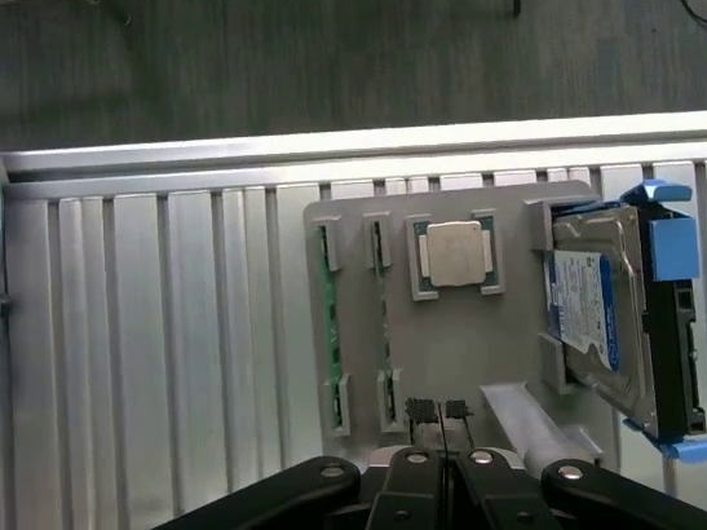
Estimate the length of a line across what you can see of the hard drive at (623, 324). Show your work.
Real size ≈ 10.2 cm
Edge pixels: (618, 203), (628, 417)
Apparent size = sqrt((628 - 618)^2 + (417 - 203)^2) = 214 px
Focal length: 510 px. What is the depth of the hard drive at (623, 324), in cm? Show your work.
Distance = focal length * real size / apparent size = 510 * 10.2 / 214 = 24.3 cm
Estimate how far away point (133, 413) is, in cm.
36.3
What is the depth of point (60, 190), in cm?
36.7
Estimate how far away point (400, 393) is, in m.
0.341
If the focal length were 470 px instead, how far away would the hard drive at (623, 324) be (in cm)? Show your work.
Distance = focal length * real size / apparent size = 470 * 10.2 / 214 = 22.4 cm
